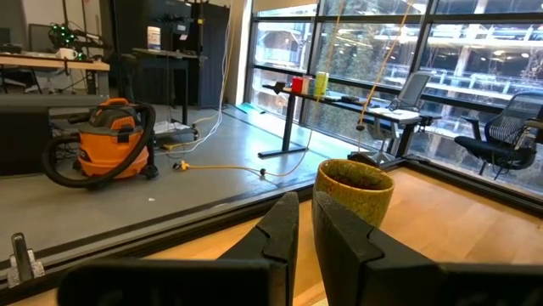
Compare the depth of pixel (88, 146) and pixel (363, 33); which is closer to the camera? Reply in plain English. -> Pixel (88, 146) is in front.
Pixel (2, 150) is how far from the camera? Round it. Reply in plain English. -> It's about 2.1 m away.
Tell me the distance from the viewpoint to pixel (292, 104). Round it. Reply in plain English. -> Pixel (292, 104) sits about 3.2 m away.
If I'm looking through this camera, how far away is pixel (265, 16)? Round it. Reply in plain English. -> About 4.8 m.
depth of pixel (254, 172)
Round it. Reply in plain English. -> Looks like 2.9 m.
